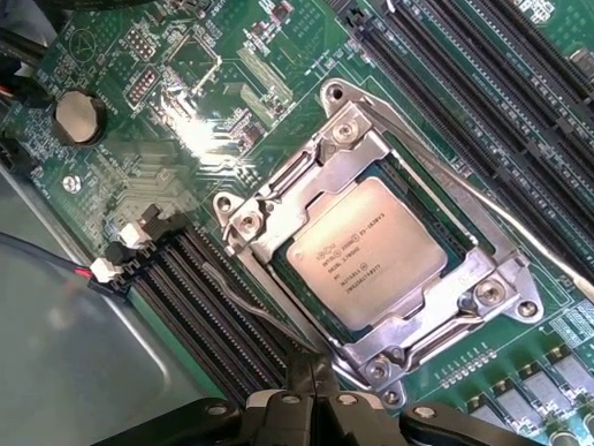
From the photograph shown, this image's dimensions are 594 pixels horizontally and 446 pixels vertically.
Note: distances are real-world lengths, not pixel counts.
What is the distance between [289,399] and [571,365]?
0.099m

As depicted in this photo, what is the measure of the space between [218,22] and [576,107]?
118mm

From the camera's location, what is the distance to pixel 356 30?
0.452 ft

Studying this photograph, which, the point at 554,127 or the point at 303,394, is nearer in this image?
the point at 303,394

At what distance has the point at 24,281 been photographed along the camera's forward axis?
6.61 inches

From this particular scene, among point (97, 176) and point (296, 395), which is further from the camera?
point (97, 176)

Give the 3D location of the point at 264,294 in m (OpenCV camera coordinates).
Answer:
(-0.012, 0.027, 0.170)

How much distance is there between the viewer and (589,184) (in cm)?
13.7

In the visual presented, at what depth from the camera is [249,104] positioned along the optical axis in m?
0.163

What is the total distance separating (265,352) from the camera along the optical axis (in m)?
0.174

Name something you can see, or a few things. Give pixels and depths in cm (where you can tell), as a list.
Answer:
- red-and-black cable plug (84, 271)
- cpu (367, 267): 15.3 cm
- metal-framed socket (251, 213): 16.3 cm
- thin retention lever (550, 256): 14.2 cm

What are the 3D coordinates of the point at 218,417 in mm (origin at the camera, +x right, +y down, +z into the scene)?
(-16, 41, 92)

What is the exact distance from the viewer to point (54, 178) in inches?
7.47

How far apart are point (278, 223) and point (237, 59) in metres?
0.060

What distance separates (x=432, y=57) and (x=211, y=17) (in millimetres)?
77

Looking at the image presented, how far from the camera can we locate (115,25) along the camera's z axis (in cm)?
17.2

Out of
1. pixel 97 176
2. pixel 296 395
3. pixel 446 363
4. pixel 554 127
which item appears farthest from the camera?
pixel 97 176

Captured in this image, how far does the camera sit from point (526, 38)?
5.38 inches
